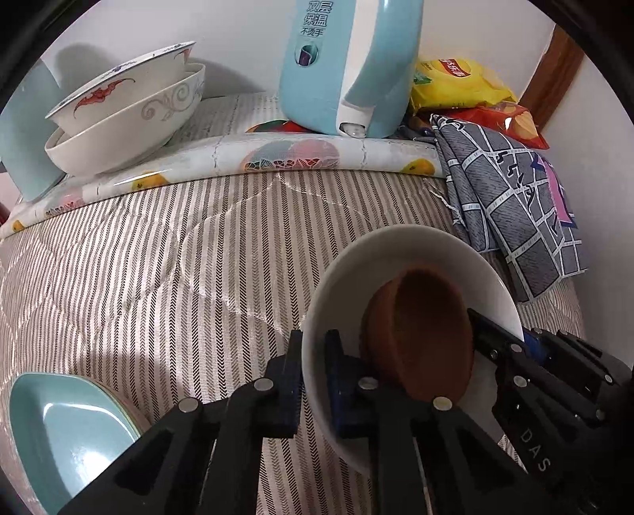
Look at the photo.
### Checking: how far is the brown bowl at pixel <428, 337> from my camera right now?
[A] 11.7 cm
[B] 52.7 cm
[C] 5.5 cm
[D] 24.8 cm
A

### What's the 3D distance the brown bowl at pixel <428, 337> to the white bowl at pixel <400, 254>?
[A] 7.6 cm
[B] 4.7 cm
B

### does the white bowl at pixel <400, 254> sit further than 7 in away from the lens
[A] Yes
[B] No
B

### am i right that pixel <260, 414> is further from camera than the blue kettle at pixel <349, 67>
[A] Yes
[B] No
B

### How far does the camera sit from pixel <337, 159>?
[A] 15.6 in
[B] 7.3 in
B

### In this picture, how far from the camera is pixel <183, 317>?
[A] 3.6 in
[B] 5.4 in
B

